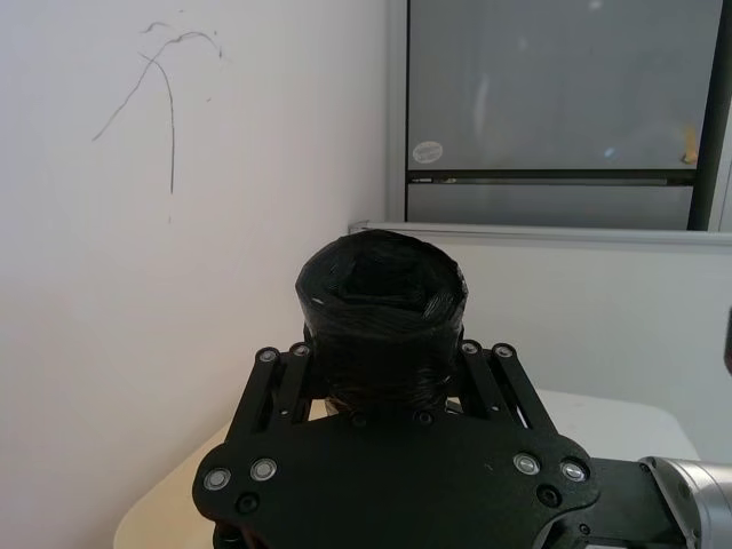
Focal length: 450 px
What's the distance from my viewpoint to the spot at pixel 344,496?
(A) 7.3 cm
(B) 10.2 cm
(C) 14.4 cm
(B)

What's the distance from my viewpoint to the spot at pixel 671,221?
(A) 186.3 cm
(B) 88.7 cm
(B)

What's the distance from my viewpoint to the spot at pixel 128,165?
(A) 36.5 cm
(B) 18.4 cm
(A)

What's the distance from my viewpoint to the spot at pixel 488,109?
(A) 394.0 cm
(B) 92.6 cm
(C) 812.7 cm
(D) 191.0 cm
(B)

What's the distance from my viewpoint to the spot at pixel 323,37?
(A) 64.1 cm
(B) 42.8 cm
(A)

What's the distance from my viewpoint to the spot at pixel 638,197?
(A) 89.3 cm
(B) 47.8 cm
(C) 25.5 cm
(A)

